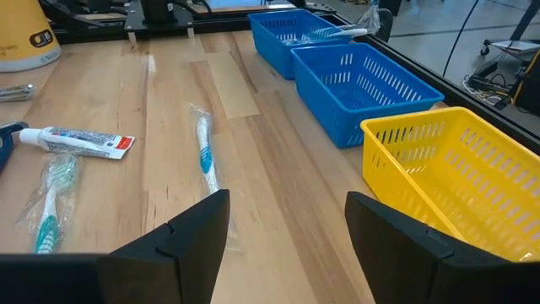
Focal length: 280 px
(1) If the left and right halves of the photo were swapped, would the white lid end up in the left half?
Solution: no
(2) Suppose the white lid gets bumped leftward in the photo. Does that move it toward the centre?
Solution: no
